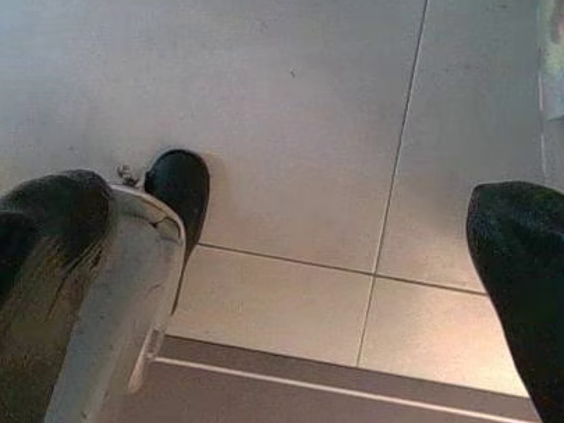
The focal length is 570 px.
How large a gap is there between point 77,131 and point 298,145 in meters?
0.249

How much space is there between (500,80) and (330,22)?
196mm

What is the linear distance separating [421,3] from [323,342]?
39.6 cm

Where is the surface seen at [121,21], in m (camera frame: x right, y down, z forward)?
(-0.176, -0.209, 0.597)

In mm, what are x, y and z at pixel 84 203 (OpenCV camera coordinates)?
(-30, -1, 85)

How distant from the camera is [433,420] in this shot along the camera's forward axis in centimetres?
69.8

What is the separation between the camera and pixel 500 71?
2.043 feet

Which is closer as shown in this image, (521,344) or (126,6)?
(521,344)

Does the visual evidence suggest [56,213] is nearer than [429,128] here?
Yes

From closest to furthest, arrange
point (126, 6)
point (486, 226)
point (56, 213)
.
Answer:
1. point (56, 213)
2. point (486, 226)
3. point (126, 6)

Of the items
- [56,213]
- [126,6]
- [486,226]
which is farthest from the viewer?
[126,6]

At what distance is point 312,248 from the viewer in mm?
651

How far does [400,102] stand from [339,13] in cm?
11.8

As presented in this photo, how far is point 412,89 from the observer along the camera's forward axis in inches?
24.53

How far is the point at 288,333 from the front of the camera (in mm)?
668

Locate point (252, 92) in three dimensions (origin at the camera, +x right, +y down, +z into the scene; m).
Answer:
(-0.033, -0.132, 0.616)

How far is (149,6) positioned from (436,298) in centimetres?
46.0

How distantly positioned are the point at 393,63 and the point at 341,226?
0.189 meters

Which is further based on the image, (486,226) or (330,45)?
(330,45)

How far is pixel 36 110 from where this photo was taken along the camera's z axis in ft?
2.010

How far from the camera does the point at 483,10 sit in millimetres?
610

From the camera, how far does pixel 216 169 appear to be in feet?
2.064

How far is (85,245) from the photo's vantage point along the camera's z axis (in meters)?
0.085
